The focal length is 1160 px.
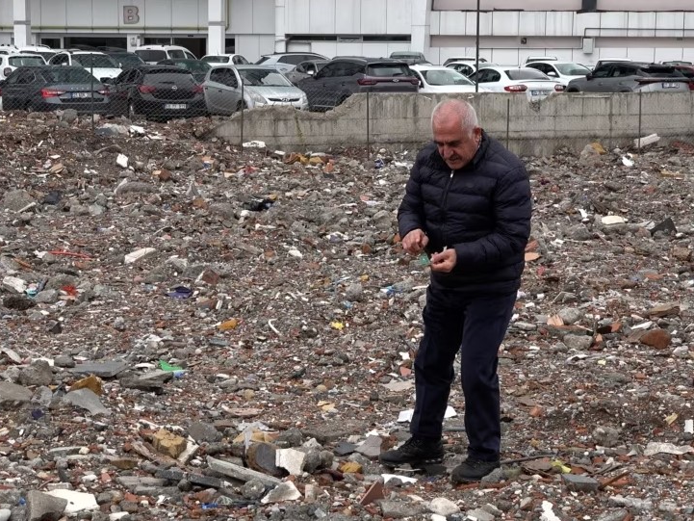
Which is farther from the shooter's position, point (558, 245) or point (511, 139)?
point (511, 139)

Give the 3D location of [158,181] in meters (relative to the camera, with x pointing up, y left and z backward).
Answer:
(1.04, 2.49, -15.26)

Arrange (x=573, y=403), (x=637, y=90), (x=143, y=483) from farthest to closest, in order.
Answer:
(x=637, y=90) → (x=573, y=403) → (x=143, y=483)

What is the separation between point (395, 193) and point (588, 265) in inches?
182

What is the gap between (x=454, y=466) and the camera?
609 cm

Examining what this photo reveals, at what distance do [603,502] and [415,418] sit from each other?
104cm

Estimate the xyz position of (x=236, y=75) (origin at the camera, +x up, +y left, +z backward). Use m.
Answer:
(3.80, 2.27, -23.83)

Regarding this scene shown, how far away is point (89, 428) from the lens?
6.37 metres

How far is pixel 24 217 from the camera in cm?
1297

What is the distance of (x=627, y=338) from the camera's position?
869 cm

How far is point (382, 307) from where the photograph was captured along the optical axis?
9.71 meters

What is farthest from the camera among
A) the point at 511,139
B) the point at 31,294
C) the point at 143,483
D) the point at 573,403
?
the point at 511,139

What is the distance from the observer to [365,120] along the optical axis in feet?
61.2

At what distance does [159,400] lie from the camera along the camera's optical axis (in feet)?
23.7

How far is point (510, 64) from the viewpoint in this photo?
179ft

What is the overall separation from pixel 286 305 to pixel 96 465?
4.07m

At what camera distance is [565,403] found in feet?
23.4

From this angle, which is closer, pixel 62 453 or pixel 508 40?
pixel 62 453

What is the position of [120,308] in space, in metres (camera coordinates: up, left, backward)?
(-0.40, 1.90, -9.70)

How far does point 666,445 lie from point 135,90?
16116mm

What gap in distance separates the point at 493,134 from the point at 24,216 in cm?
883

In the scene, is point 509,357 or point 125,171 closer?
point 509,357

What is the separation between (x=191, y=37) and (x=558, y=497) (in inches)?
2109
